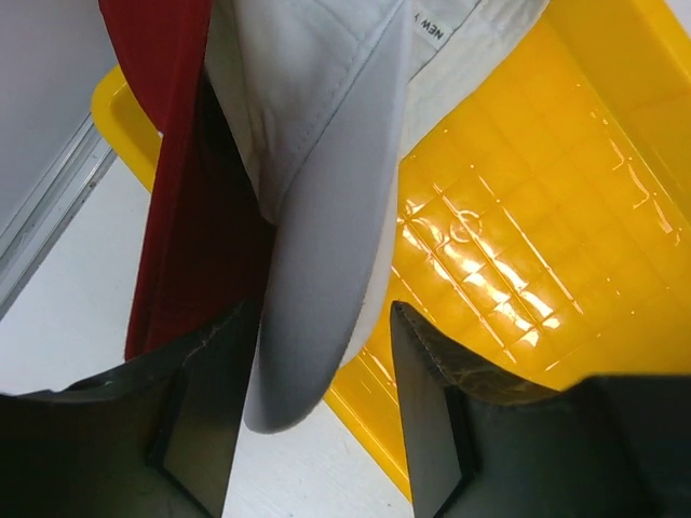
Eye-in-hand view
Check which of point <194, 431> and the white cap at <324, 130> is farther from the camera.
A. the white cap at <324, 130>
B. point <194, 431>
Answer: A
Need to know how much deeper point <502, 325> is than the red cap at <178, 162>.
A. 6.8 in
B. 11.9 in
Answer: A
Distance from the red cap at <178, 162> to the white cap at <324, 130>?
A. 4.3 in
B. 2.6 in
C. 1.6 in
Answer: C
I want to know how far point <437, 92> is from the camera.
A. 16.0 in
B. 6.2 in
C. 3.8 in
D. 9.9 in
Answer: D
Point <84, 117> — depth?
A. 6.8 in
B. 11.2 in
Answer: B
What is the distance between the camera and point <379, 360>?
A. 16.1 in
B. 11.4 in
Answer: B
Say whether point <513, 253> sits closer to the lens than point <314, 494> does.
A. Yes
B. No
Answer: A
